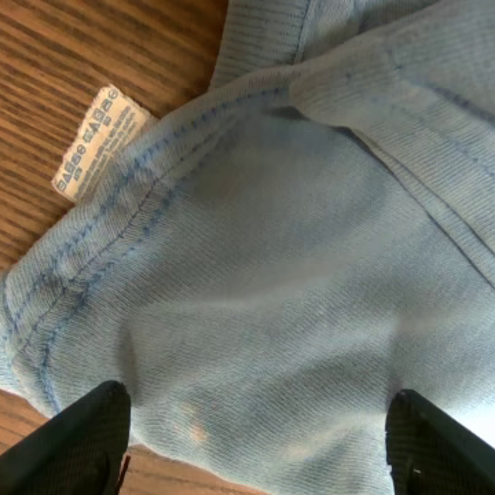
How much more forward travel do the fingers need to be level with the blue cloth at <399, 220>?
Around 1.6 centimetres forward.

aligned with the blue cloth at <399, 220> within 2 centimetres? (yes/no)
No.

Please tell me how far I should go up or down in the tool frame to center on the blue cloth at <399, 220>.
Move 3.6 centimetres up.

